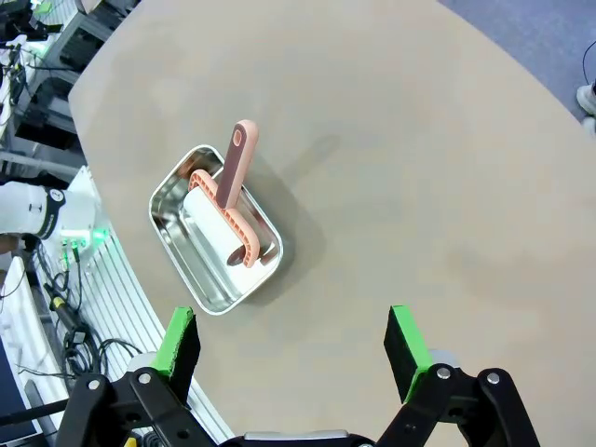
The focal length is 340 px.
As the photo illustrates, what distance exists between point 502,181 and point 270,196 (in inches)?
10.77

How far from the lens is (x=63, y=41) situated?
3.605 ft

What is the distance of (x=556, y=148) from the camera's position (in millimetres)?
295

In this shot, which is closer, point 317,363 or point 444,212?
point 444,212

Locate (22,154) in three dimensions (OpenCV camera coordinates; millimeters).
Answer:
(-1766, -486, 1604)

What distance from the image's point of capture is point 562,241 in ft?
0.938

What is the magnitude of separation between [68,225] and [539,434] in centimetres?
93.8

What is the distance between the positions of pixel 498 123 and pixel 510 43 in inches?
45.66

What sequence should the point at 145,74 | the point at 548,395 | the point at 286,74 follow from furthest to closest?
the point at 145,74 > the point at 286,74 > the point at 548,395

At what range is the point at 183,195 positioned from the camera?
440 millimetres

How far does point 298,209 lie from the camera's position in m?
0.400

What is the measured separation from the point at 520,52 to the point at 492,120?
114.1 centimetres

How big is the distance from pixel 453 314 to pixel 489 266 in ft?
0.207

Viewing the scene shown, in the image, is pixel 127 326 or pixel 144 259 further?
pixel 127 326

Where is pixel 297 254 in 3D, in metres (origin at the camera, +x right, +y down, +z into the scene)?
(-0.001, 0.029, 0.394)

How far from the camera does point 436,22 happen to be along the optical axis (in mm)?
356

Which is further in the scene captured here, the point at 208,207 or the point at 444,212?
the point at 208,207

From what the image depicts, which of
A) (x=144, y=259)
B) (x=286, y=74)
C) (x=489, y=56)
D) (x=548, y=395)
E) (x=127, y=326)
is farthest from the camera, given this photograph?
(x=127, y=326)

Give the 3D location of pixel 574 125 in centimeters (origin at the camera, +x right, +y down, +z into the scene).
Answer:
(32.2, -12.2, 28.6)

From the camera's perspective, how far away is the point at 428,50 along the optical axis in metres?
0.358

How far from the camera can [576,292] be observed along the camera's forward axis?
274 mm

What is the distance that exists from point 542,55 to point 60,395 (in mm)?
2072

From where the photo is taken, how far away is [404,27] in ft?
1.217
